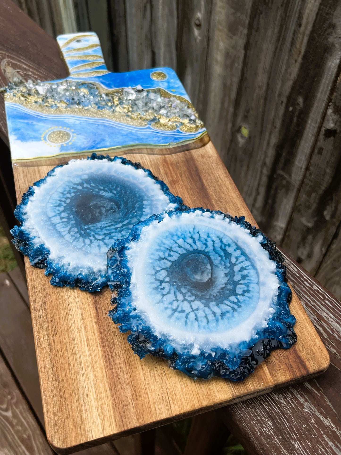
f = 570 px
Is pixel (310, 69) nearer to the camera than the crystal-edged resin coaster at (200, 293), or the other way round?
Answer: The crystal-edged resin coaster at (200, 293).
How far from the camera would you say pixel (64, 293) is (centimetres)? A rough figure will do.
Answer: 32 centimetres.
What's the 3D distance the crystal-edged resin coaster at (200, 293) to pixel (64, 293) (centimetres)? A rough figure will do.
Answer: 8 centimetres.
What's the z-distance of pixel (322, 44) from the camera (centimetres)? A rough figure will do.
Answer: 39 centimetres.
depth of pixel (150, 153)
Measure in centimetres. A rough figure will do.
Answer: 39 centimetres.
